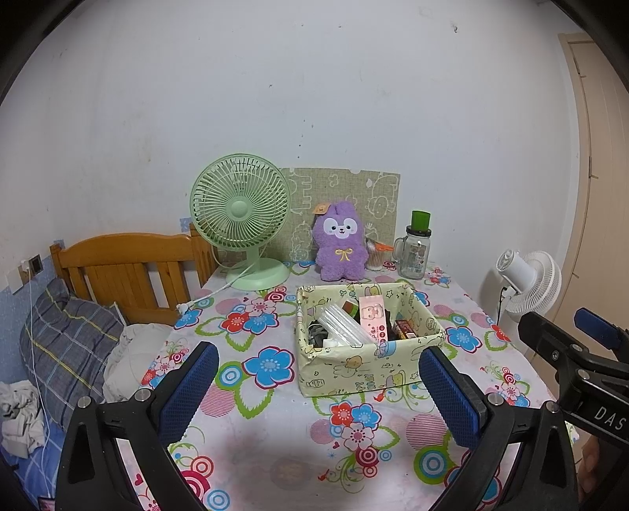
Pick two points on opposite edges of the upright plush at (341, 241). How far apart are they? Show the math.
Real span ≈ 13.7 cm
Edge pixels: (316, 245), (365, 238)
Span in pixels = √((365 − 316)² + (245 − 238)²) = 49 px
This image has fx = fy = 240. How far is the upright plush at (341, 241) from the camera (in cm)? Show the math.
Distance = focal length × real span / span in pixels = 240 × 13.7 / 49 = 67.1 cm
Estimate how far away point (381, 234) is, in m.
0.736
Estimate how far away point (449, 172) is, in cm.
65.2
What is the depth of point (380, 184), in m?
0.669
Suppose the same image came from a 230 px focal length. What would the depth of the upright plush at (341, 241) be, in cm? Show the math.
Distance = focal length × real span / span in pixels = 230 × 13.7 / 49 = 64.3 cm
